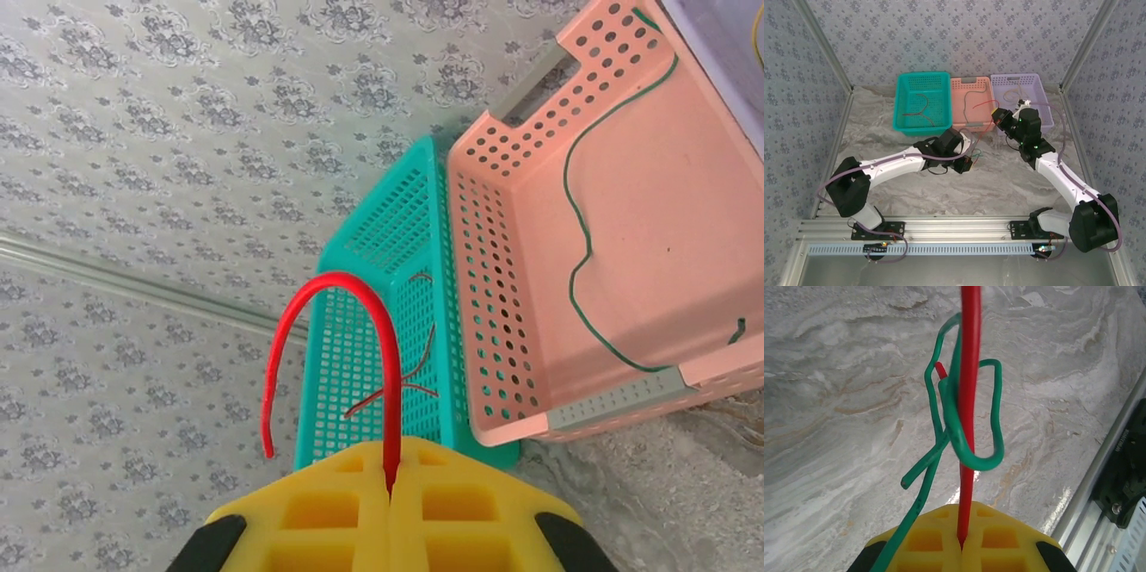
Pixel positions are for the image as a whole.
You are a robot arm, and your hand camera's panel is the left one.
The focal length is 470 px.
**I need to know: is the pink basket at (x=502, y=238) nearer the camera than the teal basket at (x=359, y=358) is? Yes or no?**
yes

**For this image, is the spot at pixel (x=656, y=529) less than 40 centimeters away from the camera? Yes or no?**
yes

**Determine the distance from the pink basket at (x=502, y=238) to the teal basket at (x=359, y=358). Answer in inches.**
They're about 9.6 inches apart.

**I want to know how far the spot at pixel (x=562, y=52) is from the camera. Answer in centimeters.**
Somewhere near 37.7 centimeters.

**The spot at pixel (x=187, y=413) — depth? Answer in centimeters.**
77.7 centimeters, roughly.

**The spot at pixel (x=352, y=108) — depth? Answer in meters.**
It's 0.504 meters away.

